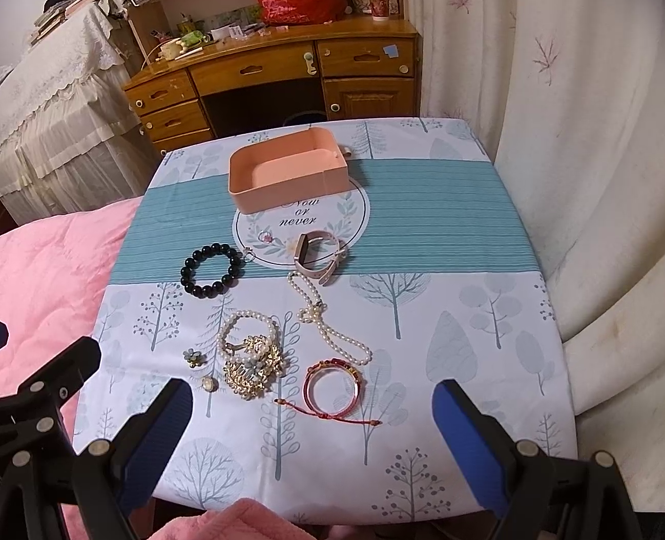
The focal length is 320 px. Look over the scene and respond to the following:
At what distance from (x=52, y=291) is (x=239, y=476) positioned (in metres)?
0.78

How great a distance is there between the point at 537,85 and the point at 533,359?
1.163 feet

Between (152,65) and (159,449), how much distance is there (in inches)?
62.17

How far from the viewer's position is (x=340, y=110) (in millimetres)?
1099

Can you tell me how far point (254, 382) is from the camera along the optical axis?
0.32m

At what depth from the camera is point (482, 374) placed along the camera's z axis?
30.2 cm

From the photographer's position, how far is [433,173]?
0.48 m

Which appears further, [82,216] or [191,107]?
[191,107]

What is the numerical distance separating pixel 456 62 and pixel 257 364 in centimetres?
77.5

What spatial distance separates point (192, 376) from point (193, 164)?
43.8cm

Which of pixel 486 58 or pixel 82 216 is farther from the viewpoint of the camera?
pixel 82 216

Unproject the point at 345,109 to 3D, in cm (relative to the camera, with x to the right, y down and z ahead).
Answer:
(5.7, -61.6, 109.4)

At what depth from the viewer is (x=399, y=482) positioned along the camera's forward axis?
251 mm

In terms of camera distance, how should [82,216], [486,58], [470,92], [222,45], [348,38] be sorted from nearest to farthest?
1. [486,58]
2. [470,92]
3. [82,216]
4. [348,38]
5. [222,45]

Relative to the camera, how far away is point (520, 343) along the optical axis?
31.3 centimetres

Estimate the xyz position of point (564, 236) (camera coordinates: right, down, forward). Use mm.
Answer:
(309, -51, 331)

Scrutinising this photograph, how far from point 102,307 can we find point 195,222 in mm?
214

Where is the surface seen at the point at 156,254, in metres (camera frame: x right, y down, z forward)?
(-0.283, -0.029, 0.449)

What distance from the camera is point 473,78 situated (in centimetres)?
56.5

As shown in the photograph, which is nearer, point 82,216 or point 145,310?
point 145,310

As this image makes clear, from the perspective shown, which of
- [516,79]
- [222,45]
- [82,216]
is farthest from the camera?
[222,45]

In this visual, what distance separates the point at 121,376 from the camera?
0.34 meters

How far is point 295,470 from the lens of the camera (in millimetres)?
268
